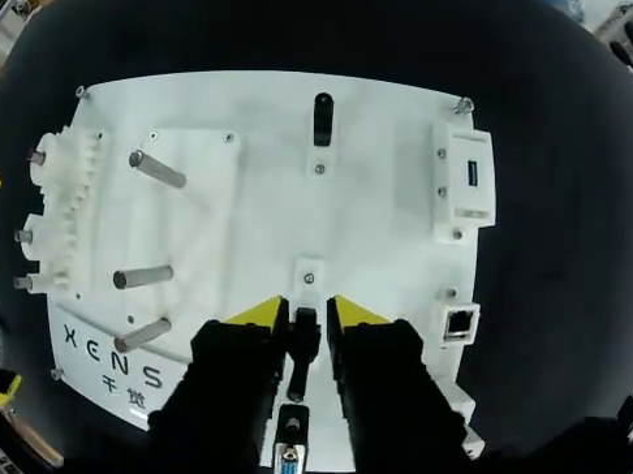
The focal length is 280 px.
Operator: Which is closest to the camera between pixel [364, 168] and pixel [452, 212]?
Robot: pixel [452, 212]
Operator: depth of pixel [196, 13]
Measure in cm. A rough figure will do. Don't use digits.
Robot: fifteen centimetres
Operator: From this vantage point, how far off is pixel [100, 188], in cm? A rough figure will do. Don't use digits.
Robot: fourteen centimetres
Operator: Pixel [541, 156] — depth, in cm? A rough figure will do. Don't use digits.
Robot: fourteen centimetres
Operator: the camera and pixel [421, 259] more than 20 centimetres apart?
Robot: nope
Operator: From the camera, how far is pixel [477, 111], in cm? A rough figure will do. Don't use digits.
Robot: fifteen centimetres
